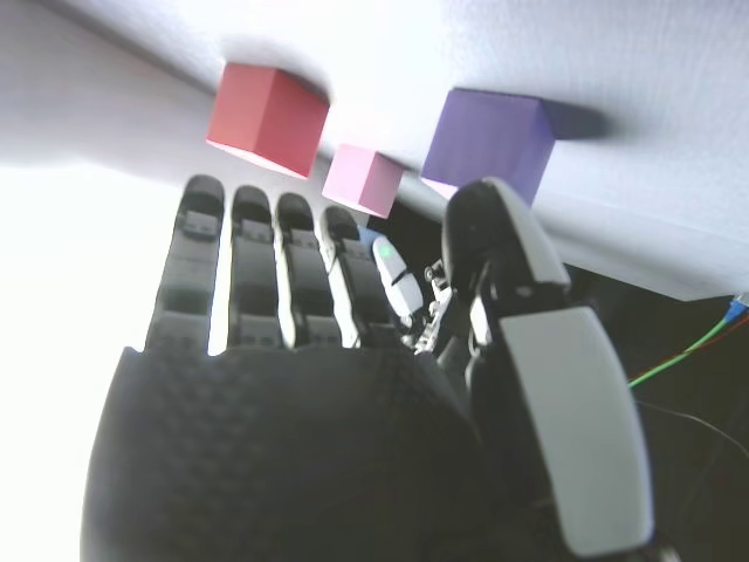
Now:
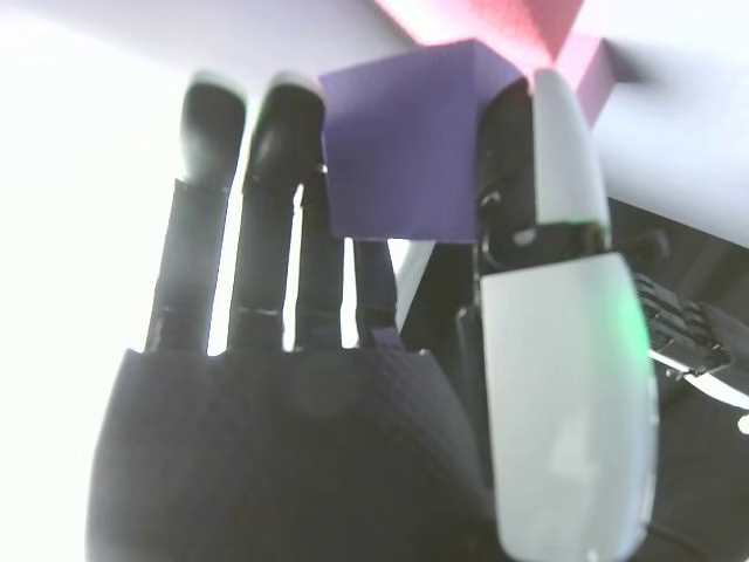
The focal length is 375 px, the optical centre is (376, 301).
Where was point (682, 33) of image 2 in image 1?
[387, 147]
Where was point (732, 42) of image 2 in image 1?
[403, 150]
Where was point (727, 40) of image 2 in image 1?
[401, 149]
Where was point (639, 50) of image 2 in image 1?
[385, 152]
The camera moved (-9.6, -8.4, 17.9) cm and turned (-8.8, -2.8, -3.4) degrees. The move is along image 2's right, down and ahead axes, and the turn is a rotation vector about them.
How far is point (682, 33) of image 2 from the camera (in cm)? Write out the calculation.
In image 1: (387, 147)
Lens distortion: too large to triangulate
Depth ≈ 15.0 cm
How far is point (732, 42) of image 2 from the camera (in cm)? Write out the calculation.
In image 1: (403, 150)
Lens distortion: too large to triangulate
Depth ≈ 14.2 cm
